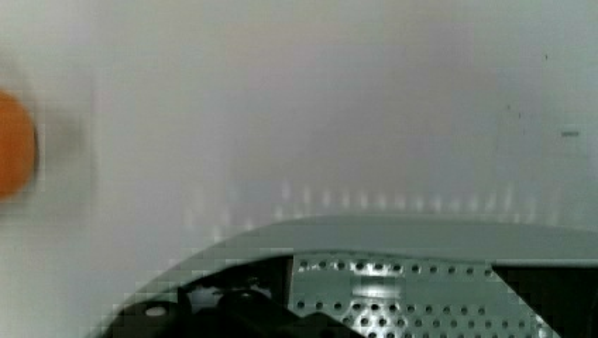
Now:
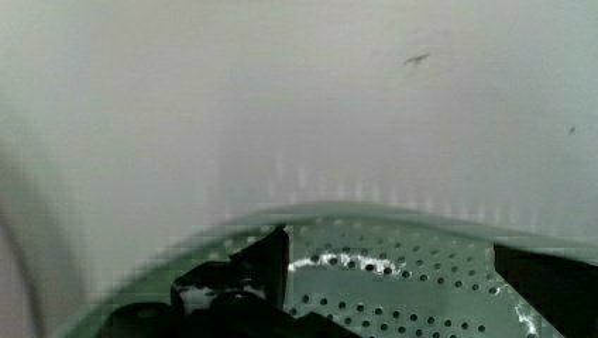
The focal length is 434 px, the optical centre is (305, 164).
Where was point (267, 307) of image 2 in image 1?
on the gripper
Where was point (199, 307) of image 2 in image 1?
on the gripper
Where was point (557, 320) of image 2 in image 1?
on the gripper
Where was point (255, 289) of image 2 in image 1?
on the gripper
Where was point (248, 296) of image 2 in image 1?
on the gripper
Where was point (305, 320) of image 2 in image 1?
on the gripper
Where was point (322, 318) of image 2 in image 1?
on the gripper
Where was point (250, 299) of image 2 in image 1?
on the gripper
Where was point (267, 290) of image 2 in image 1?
on the gripper
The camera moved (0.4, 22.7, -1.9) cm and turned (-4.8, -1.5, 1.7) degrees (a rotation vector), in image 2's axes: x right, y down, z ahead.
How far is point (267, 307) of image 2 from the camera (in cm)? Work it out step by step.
In image 1: it moves with the camera, so can't triangulate
Depth ≈ 9.9 cm
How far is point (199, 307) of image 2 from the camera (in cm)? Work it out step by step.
In image 1: it moves with the camera, so can't triangulate
Depth ≈ 10.8 cm
